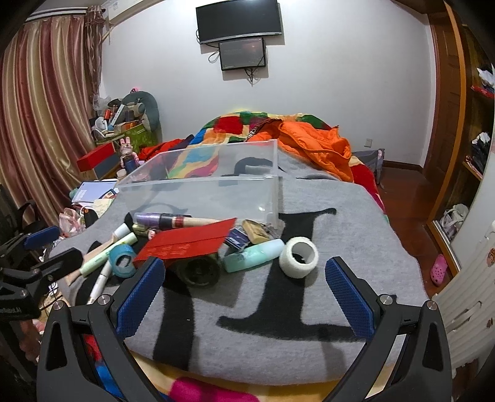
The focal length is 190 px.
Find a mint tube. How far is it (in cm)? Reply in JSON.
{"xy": [254, 255], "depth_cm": 20.2}
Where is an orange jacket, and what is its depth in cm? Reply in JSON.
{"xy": [312, 155], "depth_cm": 49.3}
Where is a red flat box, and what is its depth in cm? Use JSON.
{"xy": [186, 244], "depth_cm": 17.1}
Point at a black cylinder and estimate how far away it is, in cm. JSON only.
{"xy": [200, 271], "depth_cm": 16.8}
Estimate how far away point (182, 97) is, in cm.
163.1
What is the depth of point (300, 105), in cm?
155.8
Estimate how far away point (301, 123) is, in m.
0.595
